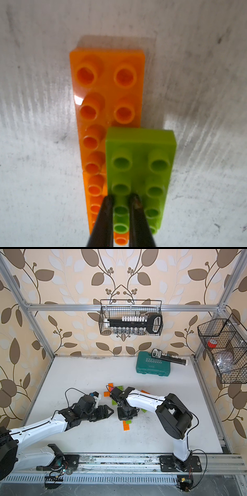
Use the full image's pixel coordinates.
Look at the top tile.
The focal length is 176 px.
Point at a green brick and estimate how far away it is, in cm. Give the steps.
Position in the image: (141, 160)
Endpoints: (107, 180), (169, 182)
Size in the image = √((169 − 107)² + (182 − 180)²) = 62 px
True size ≈ 3.1 cm
Depth = focal length × true size / size in the image = 176 × 3.1 / 62 = 8.8 cm
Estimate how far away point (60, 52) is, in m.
0.085
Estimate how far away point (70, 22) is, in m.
0.079
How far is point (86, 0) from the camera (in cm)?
7.6
